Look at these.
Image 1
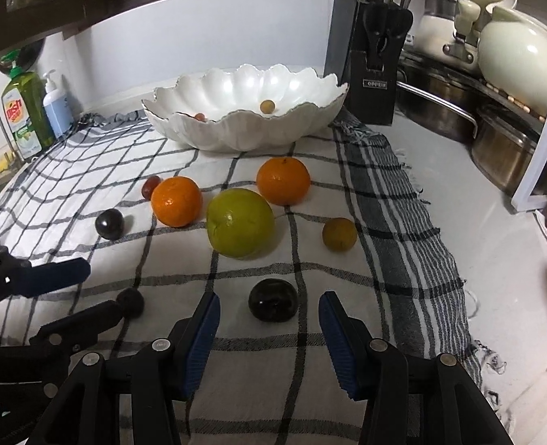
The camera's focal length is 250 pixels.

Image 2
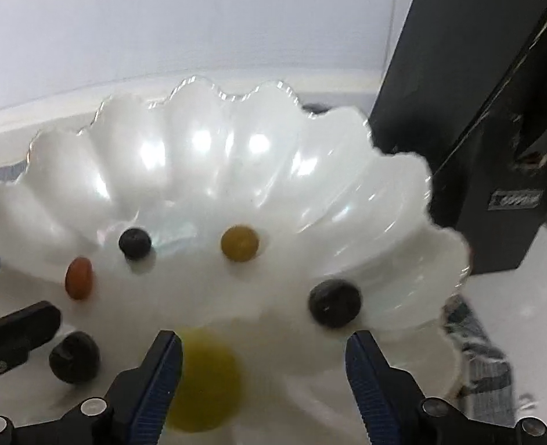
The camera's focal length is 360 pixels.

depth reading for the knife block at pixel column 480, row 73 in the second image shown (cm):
14.0
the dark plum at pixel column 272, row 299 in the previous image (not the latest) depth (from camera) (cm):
13.4
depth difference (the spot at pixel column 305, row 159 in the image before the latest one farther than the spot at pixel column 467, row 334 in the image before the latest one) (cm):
15.5
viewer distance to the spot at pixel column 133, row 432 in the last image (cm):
6.8
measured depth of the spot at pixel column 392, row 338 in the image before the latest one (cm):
13.0
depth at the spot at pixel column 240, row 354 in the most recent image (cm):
18.1
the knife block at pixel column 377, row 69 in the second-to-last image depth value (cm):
30.3
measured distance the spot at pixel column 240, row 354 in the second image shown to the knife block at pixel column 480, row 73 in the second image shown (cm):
18.8
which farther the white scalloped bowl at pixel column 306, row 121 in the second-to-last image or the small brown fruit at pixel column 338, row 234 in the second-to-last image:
white scalloped bowl
